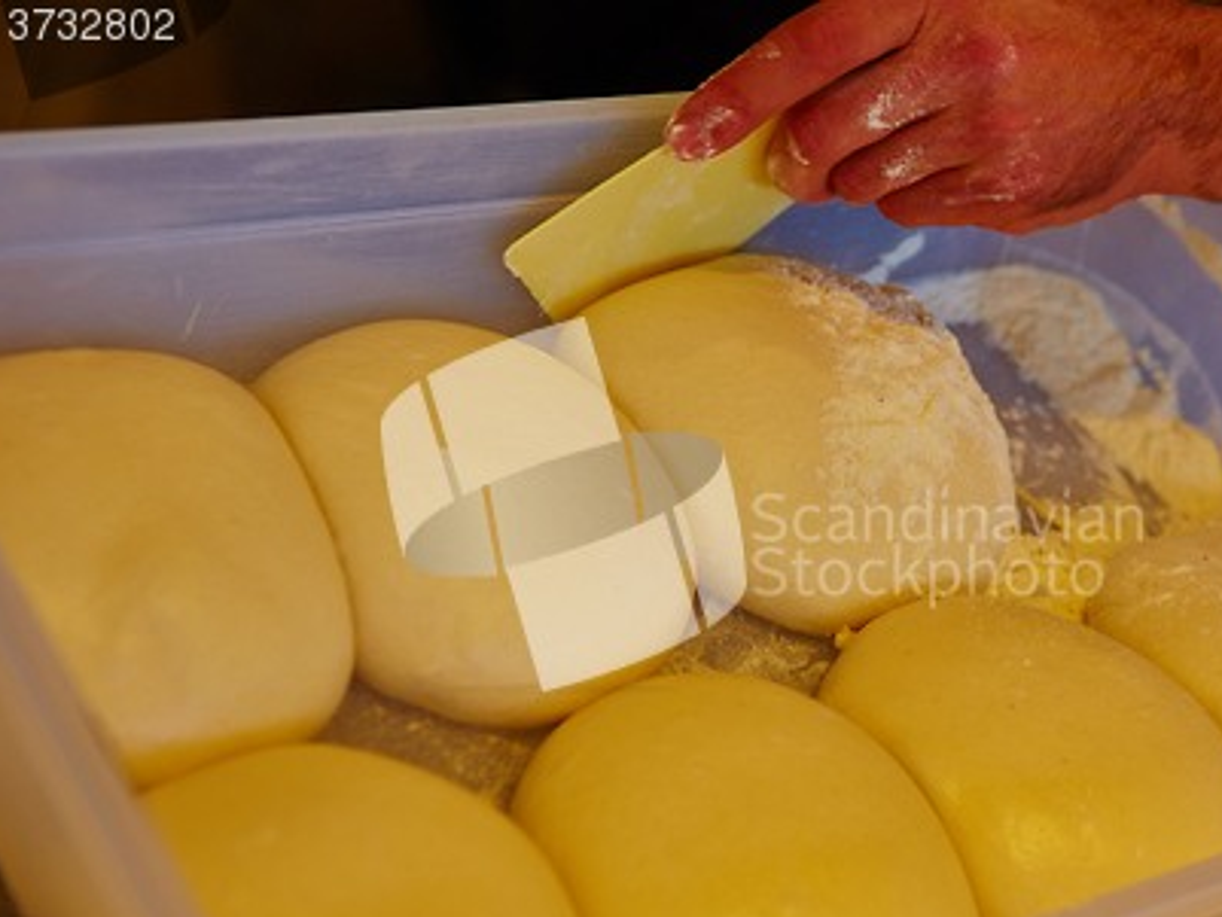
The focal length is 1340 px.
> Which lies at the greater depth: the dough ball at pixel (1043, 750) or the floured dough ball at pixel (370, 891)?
dough ball
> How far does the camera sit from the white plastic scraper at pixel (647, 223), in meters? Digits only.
0.497
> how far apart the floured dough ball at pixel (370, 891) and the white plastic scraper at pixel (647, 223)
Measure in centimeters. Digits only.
26.1
